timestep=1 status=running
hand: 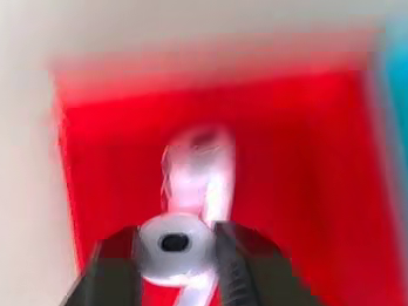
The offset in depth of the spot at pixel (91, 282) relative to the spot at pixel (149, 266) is -25 mm.
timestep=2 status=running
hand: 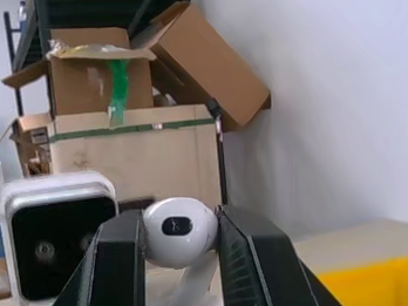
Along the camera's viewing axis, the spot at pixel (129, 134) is 1010 mm out.
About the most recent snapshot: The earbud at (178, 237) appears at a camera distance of 97 mm.
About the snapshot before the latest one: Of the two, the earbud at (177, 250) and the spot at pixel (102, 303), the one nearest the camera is the spot at pixel (102, 303).
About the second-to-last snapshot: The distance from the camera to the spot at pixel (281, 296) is 68 mm.
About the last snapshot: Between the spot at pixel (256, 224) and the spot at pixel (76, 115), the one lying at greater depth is the spot at pixel (76, 115).
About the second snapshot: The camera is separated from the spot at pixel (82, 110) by 987 mm.
